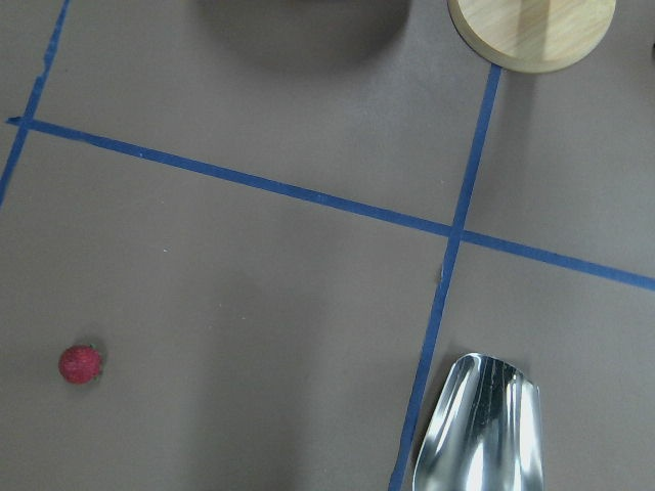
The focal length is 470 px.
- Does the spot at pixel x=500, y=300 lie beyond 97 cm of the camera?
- no
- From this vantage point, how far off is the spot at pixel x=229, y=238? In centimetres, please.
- 41.6 cm
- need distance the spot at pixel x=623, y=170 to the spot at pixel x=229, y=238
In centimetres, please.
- 35.3 cm
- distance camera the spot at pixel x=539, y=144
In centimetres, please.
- 42.1 cm
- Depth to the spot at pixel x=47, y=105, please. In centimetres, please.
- 43.3 cm
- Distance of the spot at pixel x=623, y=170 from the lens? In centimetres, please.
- 41.7 cm
